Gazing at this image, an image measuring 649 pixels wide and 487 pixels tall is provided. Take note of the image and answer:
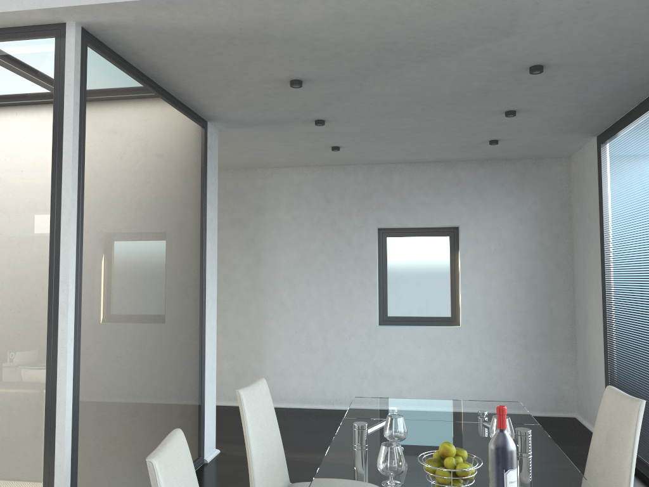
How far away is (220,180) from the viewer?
258 inches

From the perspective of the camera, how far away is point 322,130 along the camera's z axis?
190 inches

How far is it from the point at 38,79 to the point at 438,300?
15.2ft

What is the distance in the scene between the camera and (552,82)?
3651mm

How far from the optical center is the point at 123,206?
322cm

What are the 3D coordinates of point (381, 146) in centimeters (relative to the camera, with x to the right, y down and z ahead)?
(55, -93, 544)

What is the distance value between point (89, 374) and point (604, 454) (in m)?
2.41

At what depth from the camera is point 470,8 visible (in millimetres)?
2651

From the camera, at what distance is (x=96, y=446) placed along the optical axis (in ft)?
9.55

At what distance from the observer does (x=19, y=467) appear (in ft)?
8.80

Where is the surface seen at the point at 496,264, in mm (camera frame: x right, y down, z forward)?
(1839, 220, 6006)

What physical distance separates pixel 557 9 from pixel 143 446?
10.8ft

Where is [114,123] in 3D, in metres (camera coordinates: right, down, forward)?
(-1.17, -0.67, 3.13)

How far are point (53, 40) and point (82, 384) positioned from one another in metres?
1.71

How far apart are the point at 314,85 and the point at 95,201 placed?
1.59 metres

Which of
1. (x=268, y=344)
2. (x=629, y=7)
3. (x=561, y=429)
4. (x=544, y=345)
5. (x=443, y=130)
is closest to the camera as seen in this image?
(x=629, y=7)

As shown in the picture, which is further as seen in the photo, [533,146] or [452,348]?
[452,348]

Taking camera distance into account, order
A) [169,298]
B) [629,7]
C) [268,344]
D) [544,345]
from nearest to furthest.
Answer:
[629,7]
[169,298]
[544,345]
[268,344]

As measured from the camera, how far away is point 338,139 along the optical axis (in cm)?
513

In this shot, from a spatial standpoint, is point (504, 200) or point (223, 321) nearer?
point (504, 200)

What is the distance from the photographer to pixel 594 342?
205 inches

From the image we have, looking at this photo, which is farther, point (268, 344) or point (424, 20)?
point (268, 344)

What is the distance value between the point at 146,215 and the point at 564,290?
4388 millimetres
